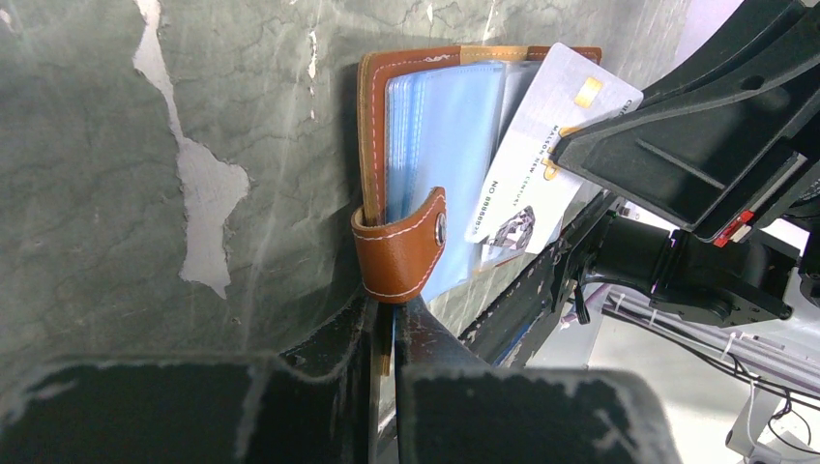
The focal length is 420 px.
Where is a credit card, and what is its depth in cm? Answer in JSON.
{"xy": [576, 96], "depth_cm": 16.9}
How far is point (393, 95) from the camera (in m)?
0.108
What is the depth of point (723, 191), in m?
0.186
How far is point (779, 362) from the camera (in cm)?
61.8
